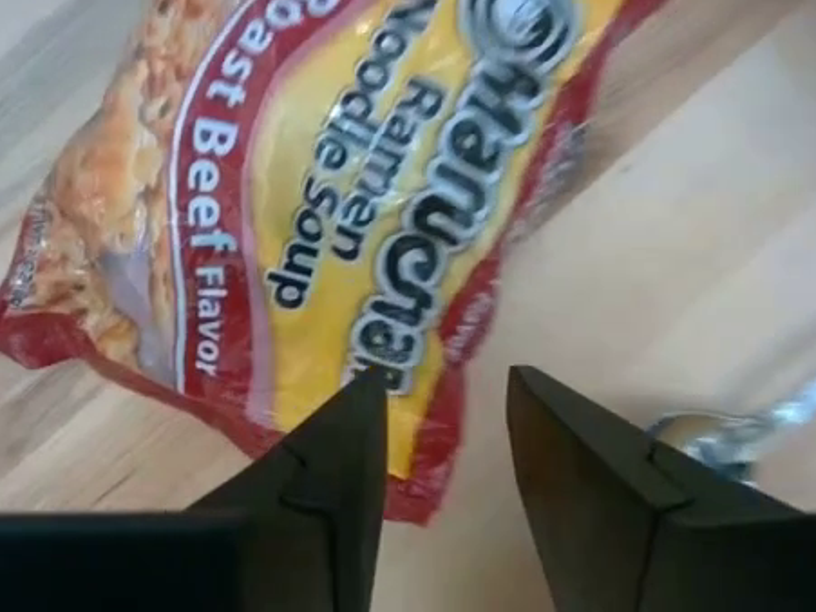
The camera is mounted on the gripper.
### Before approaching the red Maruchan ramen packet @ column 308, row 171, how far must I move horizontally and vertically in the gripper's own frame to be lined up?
2.8 cm to the left / 3.9 cm up

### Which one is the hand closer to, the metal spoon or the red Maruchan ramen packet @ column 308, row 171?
red Maruchan ramen packet

